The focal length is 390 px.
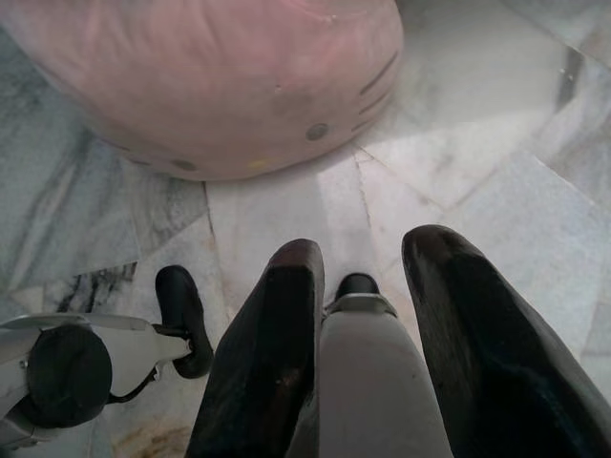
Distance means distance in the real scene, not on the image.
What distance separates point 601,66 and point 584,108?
0.066 m

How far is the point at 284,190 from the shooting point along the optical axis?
2.131ft

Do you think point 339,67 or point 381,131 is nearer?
point 339,67

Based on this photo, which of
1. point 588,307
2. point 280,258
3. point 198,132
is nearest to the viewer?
point 280,258

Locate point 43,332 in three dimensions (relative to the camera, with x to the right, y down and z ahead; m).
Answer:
(-0.205, 0.087, 0.301)

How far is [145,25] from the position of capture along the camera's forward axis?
0.346 meters

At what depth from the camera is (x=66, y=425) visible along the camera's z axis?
11.53 inches

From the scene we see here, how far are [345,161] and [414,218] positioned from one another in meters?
0.147

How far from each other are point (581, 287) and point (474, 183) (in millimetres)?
225

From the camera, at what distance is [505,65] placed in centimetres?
60.3

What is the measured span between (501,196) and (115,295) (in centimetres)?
67.7

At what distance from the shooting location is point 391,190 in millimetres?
630

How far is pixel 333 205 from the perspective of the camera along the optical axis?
64.1 cm

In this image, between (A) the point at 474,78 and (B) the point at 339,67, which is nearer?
(B) the point at 339,67

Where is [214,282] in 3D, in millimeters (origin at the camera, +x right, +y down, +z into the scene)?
(-153, 104, 654)

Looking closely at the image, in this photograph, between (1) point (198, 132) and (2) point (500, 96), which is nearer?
(1) point (198, 132)

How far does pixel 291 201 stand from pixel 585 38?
1.710 ft

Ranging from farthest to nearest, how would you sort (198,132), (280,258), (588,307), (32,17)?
(588,307) > (198,132) > (32,17) > (280,258)

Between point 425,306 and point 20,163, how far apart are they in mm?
858

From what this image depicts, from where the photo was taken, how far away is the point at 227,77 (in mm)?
384

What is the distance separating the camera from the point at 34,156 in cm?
71.8

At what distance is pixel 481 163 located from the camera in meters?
0.606

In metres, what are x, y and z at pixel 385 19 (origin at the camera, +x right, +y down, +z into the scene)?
(0.083, -0.208, 0.394)
